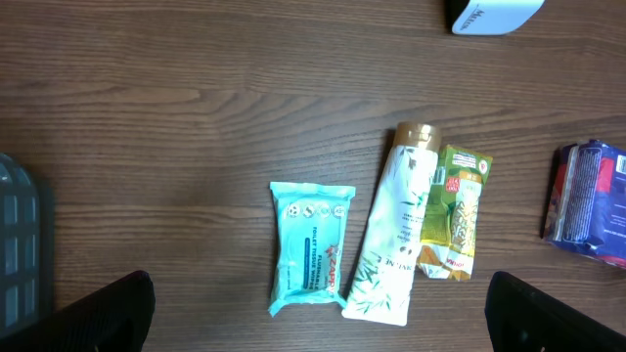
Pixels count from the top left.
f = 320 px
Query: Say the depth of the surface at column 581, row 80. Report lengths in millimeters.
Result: about 406 millimeters
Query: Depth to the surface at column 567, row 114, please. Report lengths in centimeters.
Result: about 39.9 centimeters
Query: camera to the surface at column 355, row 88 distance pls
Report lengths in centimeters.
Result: about 36.1 centimeters
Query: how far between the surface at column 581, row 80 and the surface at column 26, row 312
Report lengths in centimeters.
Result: about 63.4 centimeters
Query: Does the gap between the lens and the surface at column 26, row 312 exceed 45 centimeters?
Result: no
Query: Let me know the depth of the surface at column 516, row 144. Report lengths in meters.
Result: about 0.385 meters
